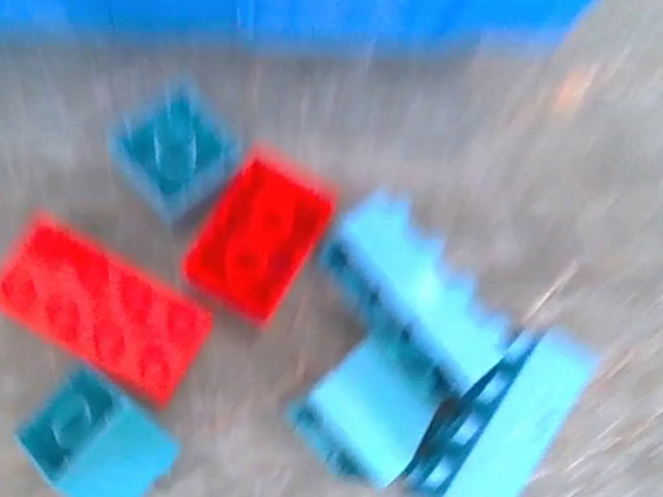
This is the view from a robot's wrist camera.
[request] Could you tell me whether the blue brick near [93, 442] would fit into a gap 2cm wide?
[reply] No
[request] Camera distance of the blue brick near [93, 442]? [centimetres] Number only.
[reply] 17.9
